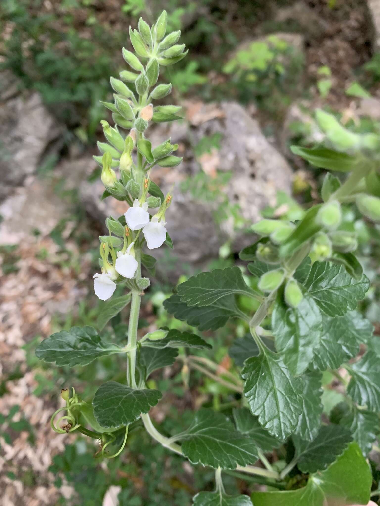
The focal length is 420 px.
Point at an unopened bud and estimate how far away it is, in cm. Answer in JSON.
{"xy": [108, 171], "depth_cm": 16.2}
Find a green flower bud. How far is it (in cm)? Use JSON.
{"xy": [336, 131], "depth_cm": 12.0}
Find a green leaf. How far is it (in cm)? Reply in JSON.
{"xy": [273, 393], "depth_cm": 15.8}
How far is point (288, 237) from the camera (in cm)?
12.6
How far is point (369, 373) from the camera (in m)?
0.215
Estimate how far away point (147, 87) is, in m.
0.168
